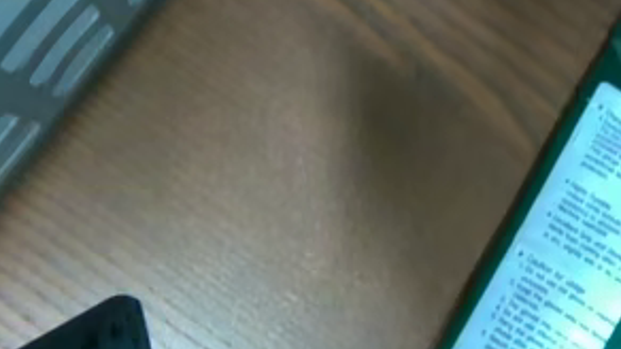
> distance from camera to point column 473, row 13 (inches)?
Maybe 11.1 in.
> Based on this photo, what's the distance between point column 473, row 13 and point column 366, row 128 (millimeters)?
roughly 67 mm
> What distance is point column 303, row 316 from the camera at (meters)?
0.270 m, roughly.
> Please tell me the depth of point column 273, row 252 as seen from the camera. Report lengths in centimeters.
Roughly 27.3 cm from the viewpoint.
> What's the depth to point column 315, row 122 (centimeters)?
27.8 cm from the camera.
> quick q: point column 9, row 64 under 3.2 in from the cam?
no
